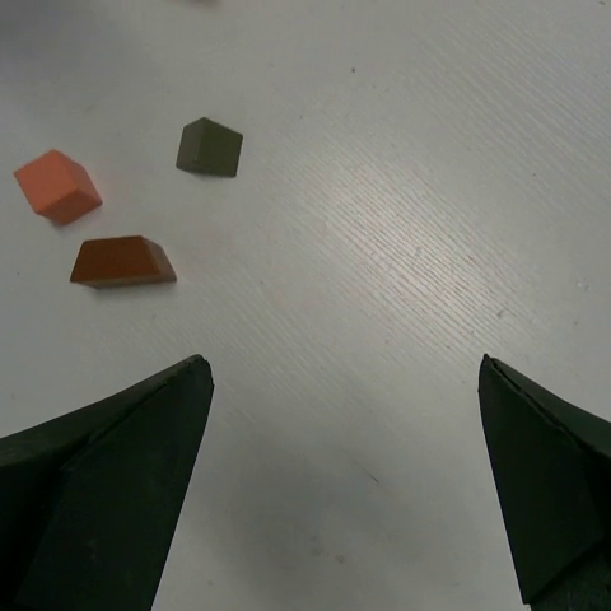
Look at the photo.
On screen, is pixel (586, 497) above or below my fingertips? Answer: below
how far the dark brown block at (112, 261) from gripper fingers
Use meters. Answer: 0.203
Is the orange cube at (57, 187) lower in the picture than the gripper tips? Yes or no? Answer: no
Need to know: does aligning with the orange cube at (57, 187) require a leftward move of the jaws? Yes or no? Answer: yes
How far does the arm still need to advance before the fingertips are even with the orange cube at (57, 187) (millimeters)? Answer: 159
